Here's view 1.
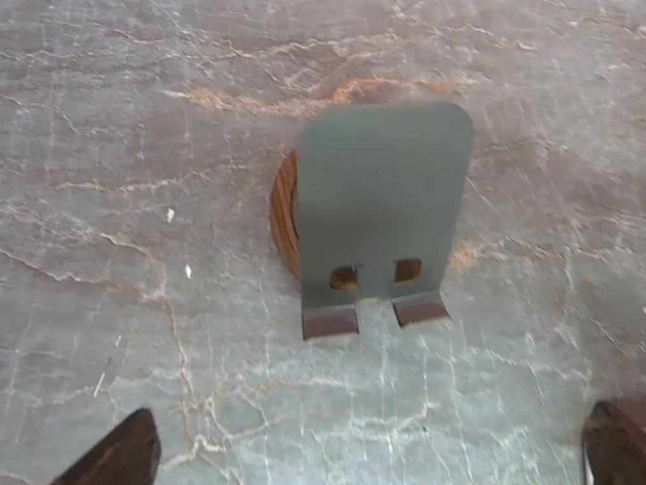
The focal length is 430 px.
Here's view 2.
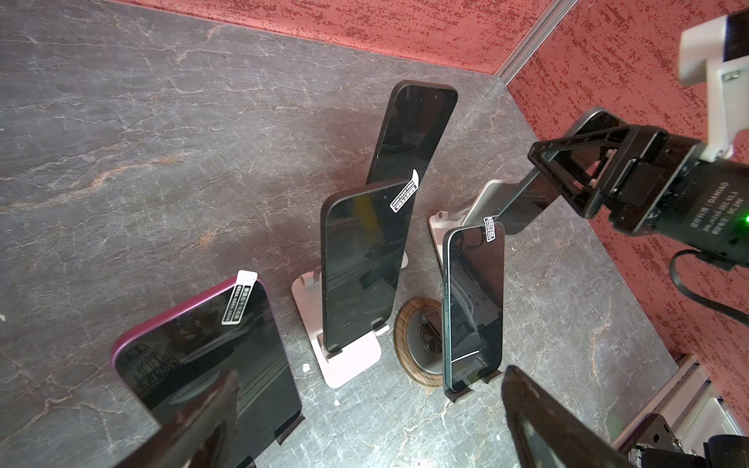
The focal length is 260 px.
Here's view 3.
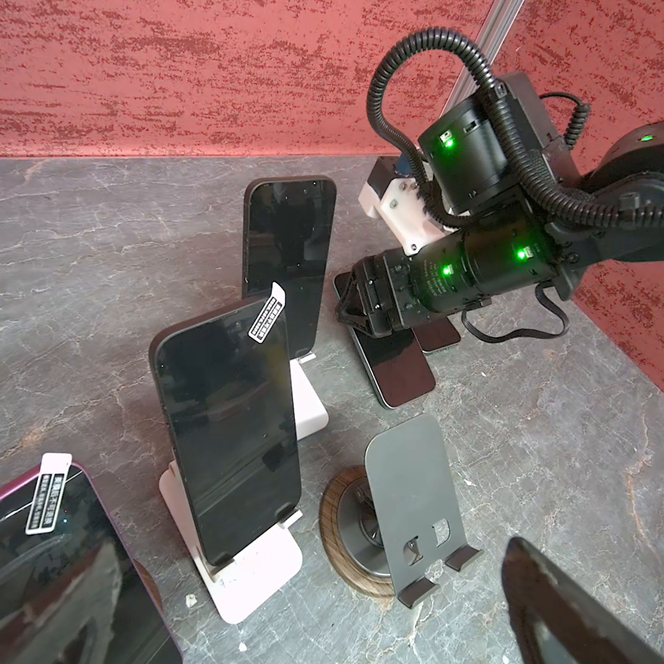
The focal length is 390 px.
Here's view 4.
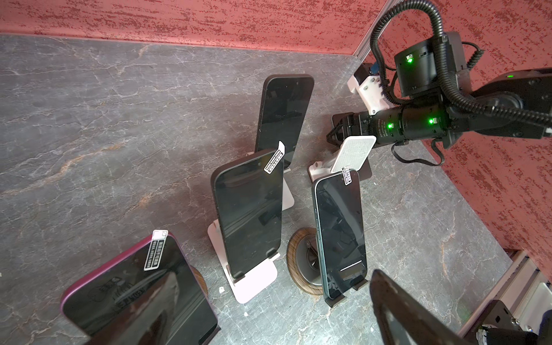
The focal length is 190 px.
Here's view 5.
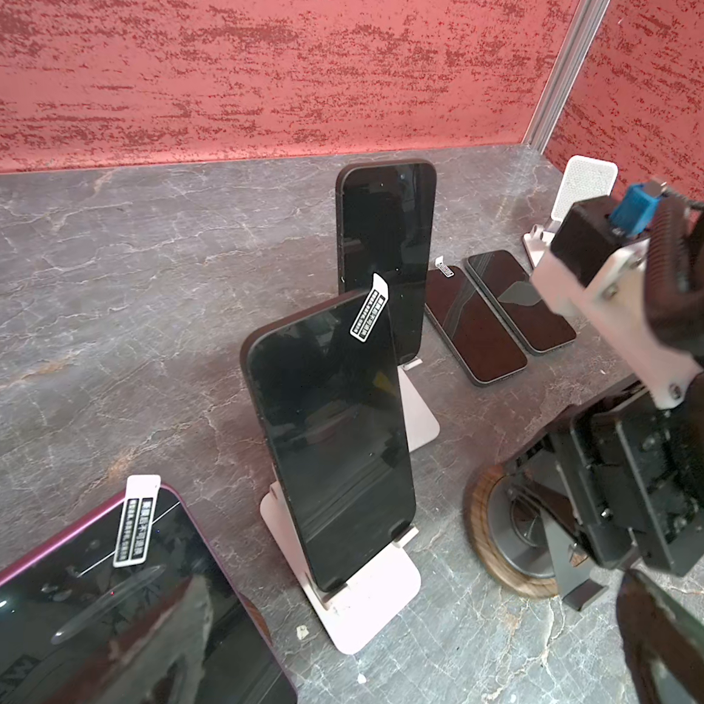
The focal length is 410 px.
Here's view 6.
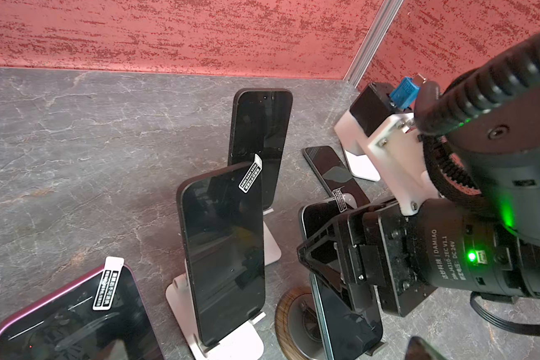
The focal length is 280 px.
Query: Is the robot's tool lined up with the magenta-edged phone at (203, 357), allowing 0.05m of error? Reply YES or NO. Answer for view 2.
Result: NO
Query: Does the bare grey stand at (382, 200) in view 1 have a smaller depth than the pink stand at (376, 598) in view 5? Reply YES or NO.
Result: YES
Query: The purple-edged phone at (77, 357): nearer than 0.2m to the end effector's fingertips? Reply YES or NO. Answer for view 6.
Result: YES
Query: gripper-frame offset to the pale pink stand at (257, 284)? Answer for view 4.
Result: 0.021m left, then 0.165m down, then 0.115m forward
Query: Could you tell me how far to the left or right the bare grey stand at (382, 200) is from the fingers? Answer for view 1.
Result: 0.006m right
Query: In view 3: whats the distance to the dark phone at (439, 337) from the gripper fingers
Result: 0.407m
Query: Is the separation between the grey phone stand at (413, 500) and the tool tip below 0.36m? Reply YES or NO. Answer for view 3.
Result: YES
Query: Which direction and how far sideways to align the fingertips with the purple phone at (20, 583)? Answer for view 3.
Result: 0.114m left
